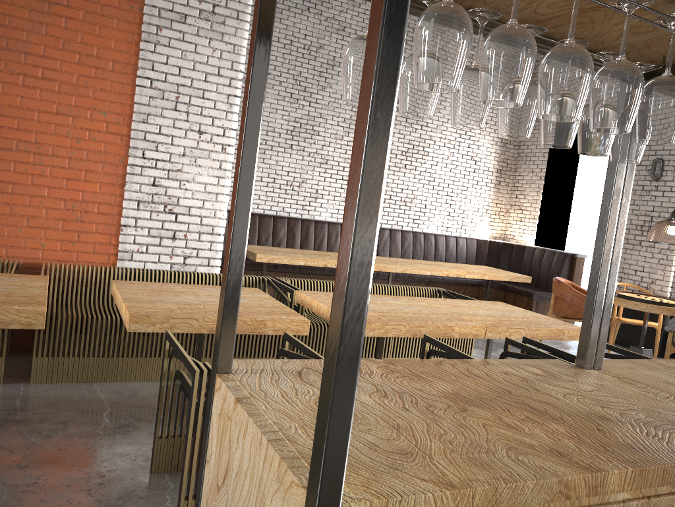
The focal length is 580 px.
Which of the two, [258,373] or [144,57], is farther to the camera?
[144,57]

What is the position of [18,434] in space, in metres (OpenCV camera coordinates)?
(-1.72, 1.03, 3.14)

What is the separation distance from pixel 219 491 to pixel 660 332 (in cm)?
781

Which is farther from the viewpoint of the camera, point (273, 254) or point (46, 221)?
point (273, 254)

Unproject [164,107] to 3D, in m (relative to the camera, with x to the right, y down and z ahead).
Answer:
(-1.38, -1.06, 4.66)

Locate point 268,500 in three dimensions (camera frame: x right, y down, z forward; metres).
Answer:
(-0.11, 0.43, 0.97)

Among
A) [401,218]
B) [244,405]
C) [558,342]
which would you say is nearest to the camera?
[244,405]

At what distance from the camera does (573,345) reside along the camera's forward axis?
7.66 metres

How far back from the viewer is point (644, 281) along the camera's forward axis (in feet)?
26.0

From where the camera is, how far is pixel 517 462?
41.3 inches

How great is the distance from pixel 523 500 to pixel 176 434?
2320 mm

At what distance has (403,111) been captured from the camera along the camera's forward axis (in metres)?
1.32

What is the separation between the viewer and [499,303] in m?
5.18

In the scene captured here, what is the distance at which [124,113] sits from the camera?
4567 mm

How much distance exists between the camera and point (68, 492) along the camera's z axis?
265 cm

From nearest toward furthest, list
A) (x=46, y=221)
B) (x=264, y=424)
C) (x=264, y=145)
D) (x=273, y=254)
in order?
(x=264, y=424) < (x=46, y=221) < (x=273, y=254) < (x=264, y=145)

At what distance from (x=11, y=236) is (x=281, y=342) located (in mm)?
2158

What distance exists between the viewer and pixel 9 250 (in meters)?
4.34

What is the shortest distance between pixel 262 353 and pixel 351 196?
155 inches

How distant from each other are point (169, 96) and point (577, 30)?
377cm

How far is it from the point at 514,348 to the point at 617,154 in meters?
5.71

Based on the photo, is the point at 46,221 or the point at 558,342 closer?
the point at 46,221

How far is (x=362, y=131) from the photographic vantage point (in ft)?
2.56
